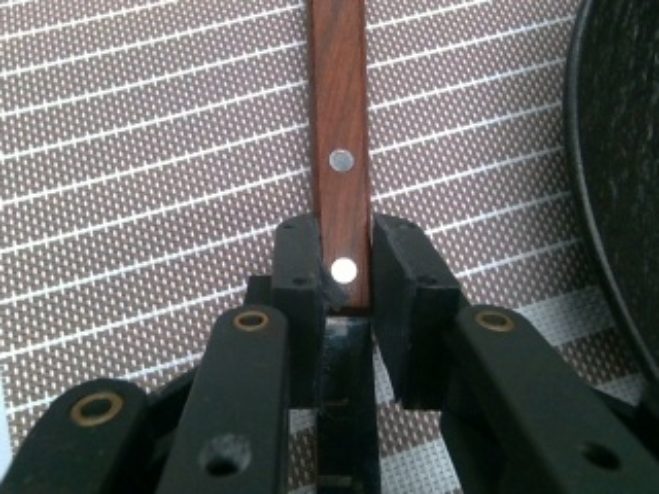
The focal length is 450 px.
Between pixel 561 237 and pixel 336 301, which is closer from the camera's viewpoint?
pixel 336 301

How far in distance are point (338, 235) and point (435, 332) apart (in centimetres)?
3.1

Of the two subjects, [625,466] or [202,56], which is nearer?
[625,466]

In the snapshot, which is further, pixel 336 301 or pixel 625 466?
pixel 336 301

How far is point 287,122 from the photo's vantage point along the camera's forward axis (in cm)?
12.2

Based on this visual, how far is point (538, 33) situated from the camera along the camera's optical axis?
136 mm

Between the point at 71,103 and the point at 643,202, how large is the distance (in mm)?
145

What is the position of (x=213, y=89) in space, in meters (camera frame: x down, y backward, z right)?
(-0.044, -0.122, -0.033)

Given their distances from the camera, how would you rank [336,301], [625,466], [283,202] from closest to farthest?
[625,466]
[336,301]
[283,202]

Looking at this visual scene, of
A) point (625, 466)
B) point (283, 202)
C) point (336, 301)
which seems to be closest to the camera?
point (625, 466)

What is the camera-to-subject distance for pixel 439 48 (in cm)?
13.2

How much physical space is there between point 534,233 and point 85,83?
0.13 metres

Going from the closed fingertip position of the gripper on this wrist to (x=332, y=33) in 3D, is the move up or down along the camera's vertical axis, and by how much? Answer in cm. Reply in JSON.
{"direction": "up", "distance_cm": 5.1}

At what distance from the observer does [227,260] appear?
0.363 feet

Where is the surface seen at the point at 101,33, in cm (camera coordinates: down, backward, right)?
(-6.2, -12.4, -6.6)

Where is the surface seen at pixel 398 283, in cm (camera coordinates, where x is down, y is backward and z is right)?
(0.6, -8.1, 1.2)

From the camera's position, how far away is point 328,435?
0.09 m

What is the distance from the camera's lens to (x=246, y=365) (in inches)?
2.45

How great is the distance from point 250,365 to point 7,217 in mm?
89

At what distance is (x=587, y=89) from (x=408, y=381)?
0.08 metres

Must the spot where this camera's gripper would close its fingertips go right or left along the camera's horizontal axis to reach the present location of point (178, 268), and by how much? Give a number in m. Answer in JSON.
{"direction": "left", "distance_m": 0.040}

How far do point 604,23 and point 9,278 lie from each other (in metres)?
0.16

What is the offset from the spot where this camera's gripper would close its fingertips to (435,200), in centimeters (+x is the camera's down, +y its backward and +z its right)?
(-1.4, -0.7, 2.6)

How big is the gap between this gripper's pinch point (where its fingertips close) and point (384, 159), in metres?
0.03

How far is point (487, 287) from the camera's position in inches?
4.51

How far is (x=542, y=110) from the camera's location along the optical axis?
12.9cm

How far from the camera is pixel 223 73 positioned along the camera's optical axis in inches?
4.88
